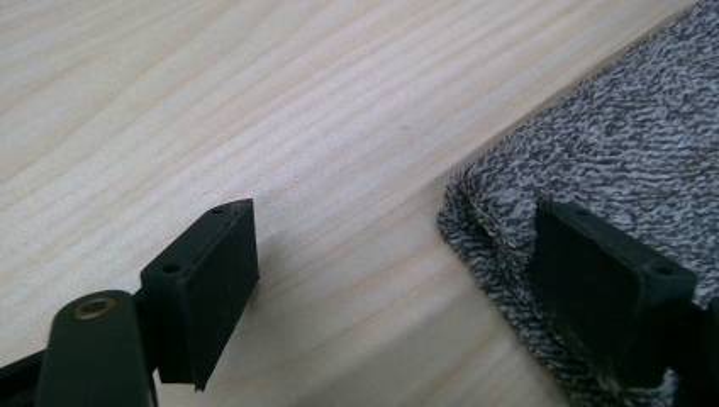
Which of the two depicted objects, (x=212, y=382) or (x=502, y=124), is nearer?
(x=212, y=382)

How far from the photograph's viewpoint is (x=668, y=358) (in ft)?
0.201

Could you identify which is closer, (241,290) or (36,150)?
(241,290)

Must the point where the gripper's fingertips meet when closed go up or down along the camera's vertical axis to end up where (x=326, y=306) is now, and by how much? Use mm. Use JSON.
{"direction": "down", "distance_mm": 22}

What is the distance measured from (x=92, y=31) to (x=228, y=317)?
12.4 centimetres

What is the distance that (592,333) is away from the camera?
2.73 inches

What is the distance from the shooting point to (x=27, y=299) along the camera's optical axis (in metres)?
0.101

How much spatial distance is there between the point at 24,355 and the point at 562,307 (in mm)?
132

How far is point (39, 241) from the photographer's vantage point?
106 mm

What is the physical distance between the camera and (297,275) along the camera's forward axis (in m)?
0.104

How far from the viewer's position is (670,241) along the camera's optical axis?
0.301 feet

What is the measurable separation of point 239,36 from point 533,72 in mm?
106

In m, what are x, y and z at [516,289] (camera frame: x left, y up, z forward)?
(-0.038, -0.021, 0.087)

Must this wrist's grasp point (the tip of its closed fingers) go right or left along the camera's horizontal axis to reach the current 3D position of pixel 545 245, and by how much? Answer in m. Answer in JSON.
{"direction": "right", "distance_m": 0.030}

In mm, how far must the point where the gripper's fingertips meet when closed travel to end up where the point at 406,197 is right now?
9

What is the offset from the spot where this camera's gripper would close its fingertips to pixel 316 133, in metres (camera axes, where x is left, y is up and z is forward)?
(0.024, 0.029, 0.007)

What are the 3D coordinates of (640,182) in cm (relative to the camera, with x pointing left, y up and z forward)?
(-7.4, 0.5, 9.5)

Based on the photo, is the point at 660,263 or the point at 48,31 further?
the point at 48,31

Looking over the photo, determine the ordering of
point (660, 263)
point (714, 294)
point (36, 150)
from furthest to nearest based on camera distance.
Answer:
point (36, 150), point (714, 294), point (660, 263)

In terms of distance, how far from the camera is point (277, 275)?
0.342 ft

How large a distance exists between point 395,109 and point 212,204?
0.066 metres

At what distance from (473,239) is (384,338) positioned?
3.6 cm

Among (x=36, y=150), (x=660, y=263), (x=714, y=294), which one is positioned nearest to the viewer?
(x=660, y=263)

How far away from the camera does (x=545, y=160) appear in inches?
3.58

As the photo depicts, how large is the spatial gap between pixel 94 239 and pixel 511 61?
0.148 metres

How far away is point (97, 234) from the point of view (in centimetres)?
10.7

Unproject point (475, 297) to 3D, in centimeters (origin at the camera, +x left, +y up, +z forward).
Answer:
(-3.3, -2.7, 10.3)
